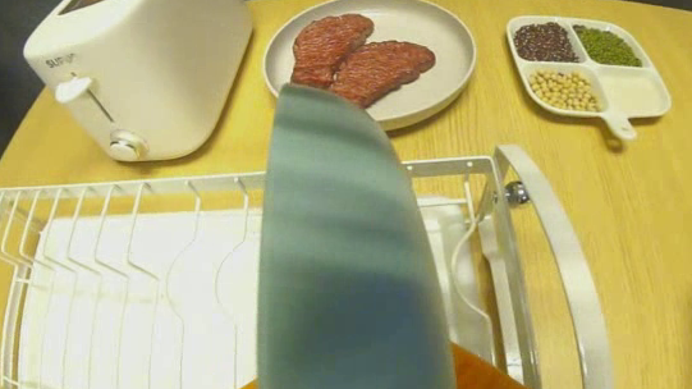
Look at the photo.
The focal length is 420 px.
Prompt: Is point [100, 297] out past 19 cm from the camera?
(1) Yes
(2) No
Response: 1

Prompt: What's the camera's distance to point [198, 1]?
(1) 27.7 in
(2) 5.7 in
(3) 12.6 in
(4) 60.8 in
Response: 3

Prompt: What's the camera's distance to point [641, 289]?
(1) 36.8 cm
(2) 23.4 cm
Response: 2

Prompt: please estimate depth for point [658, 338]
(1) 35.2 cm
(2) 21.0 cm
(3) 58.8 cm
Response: 2

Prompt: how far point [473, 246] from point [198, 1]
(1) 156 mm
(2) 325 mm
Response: 2

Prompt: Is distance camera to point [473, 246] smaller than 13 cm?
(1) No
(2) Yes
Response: 1

